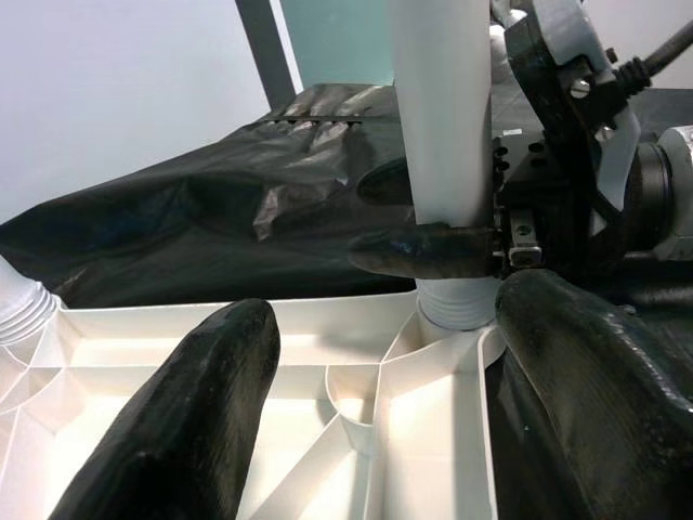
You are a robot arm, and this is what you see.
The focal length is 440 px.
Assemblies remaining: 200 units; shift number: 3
Question: As seen in the photo, which lies farther from the camera: the surface at (x=60, y=182) or the leg at pixel (x=439, y=130)?
Answer: It would be the surface at (x=60, y=182).

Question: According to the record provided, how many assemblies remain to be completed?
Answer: 200 units

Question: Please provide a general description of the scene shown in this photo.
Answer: A white plastic piece divided into compartments lies in the foreground, with a white tube standing upright at one of its corners and another white tubular part at the left edge. A robotic gripper with dark fingers is positioned around the upright tube, and two more dark fingers extend into view from the bottom of the photo. Black sheeting and a pale wall are visible behind them.

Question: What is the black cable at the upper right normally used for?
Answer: It is normally used to carry electrical power or signals.

